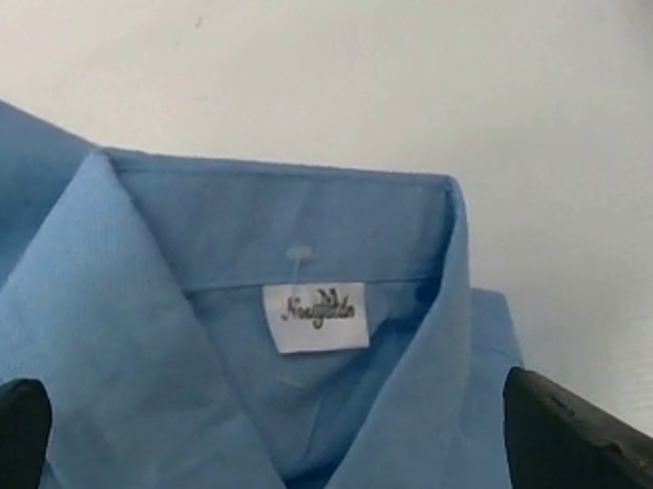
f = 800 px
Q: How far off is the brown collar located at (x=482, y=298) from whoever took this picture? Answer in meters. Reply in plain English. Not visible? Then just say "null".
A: null
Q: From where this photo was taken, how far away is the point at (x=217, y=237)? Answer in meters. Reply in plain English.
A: 0.187 m or so.
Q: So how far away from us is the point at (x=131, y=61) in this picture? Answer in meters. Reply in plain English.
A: Close to 0.506 m.
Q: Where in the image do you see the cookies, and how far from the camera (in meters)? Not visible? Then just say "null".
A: null
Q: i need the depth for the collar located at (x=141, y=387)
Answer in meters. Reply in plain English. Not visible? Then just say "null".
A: Around 0.166 m.
